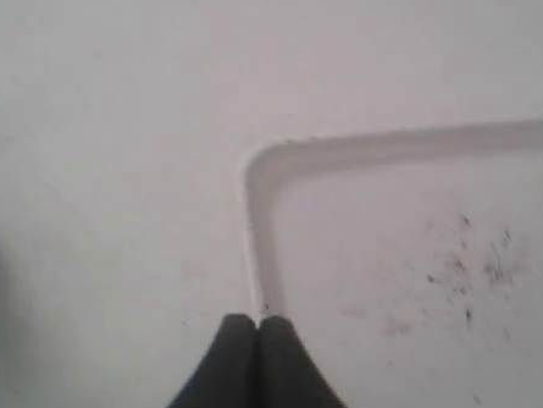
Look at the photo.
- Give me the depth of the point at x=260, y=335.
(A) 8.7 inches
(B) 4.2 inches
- (B) 4.2 inches
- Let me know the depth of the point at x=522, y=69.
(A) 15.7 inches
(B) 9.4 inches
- (A) 15.7 inches
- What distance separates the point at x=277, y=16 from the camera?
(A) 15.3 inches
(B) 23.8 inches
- (A) 15.3 inches
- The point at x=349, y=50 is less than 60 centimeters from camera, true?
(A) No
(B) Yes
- (B) Yes
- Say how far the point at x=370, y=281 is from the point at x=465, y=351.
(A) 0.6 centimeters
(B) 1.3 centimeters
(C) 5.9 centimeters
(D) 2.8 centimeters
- (C) 5.9 centimeters
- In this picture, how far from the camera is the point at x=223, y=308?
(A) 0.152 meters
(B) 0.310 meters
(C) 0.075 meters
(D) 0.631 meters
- (B) 0.310 meters
